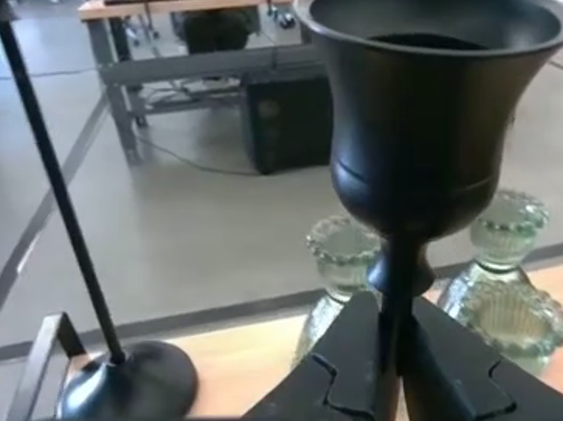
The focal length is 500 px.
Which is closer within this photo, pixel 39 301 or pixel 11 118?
pixel 39 301

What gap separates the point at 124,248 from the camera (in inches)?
88.12

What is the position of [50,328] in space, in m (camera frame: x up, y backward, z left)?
(-0.066, -0.294, 0.127)

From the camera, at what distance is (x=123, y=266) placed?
2116 millimetres

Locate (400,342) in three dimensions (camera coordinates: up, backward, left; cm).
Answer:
(-2.5, -9.2, -2.3)

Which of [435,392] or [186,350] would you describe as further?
[186,350]

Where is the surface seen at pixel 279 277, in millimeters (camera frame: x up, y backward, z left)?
(-261, -1948, 1)

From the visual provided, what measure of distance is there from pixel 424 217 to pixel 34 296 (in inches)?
86.01

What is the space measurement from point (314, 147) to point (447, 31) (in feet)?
8.42

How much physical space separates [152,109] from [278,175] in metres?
0.87

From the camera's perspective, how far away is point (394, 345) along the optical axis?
9.6 cm

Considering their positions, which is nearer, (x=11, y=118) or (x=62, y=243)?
(x=62, y=243)

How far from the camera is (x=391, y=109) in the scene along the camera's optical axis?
0.236 ft

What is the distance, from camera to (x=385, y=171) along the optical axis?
78 mm

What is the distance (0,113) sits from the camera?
3832 millimetres

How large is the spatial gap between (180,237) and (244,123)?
729mm

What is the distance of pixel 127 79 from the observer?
2.69 metres

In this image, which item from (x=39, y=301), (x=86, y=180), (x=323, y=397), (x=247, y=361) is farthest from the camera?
(x=86, y=180)

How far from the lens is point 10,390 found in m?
1.62

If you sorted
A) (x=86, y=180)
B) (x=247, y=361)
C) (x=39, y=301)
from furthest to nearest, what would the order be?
(x=86, y=180), (x=39, y=301), (x=247, y=361)

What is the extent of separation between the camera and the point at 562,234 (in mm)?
1970

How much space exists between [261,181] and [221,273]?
0.74 metres

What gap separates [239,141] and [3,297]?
1502mm
